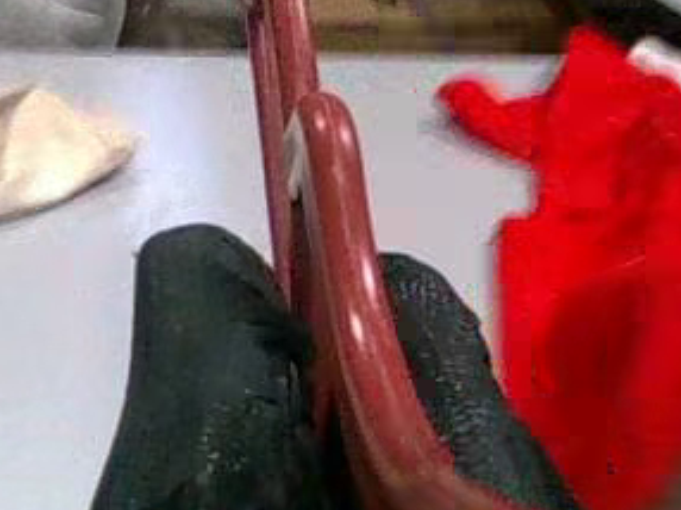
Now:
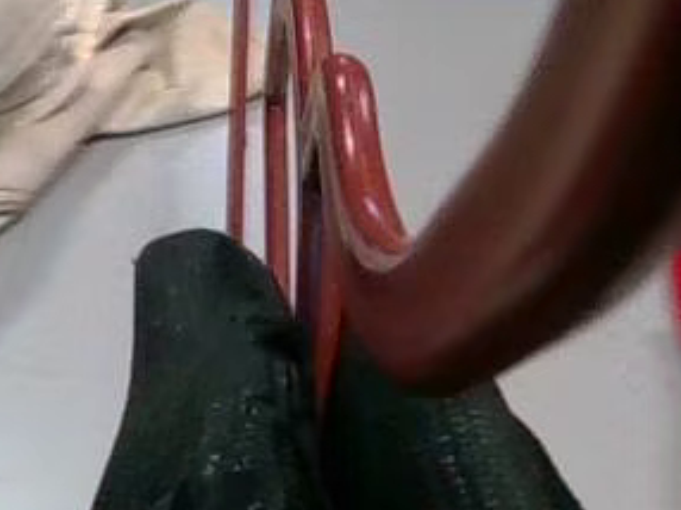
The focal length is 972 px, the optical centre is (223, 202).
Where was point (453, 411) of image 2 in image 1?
on the gripper
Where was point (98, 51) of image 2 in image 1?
out of view
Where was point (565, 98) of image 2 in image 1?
on the gripper
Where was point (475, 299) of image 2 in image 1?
on the gripper
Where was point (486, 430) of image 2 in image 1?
on the gripper
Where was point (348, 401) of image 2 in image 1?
on the gripper
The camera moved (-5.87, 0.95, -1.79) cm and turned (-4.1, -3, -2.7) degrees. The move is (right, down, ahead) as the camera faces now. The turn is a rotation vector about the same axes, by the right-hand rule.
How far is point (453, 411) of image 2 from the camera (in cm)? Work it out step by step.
Same point in image 1: it moves with the camera, so can't triangulate
Depth by eye ≈ 6.8 cm
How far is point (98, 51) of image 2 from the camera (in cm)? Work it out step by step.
Same point in image 1: out of view, so can't triangulate
Depth by eye ≈ 49.9 cm
